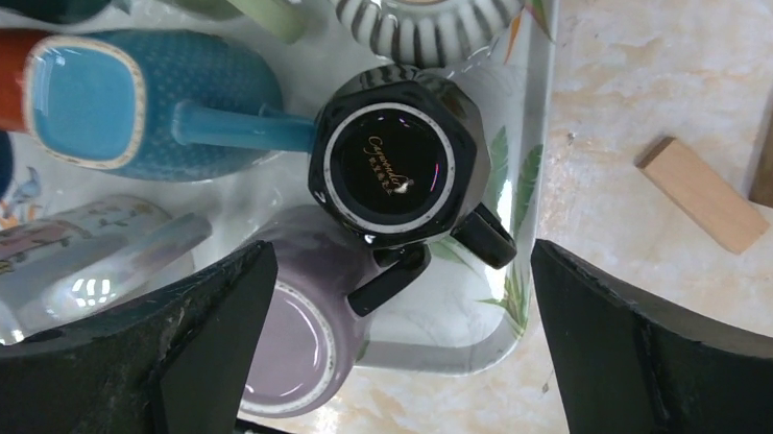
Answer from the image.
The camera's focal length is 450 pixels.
1. Which way must the blue mug near [154, 102] move to reach the leaf-print tray near [449, 327], left or right?
Right
2. Tell me whether the blue mug near [154, 102] is left or right of the small orange mug near [0, 45] in the image.
Right
3. Which direction in the image, down or up, should the leaf-print tray near [449, 327] be moved toward the small orange mug near [0, 45]?
Up
4. Looking at the leaf-print tray near [449, 327], would the blue mug near [154, 102] have to come closer to the camera or go farther from it to end up there?
Farther
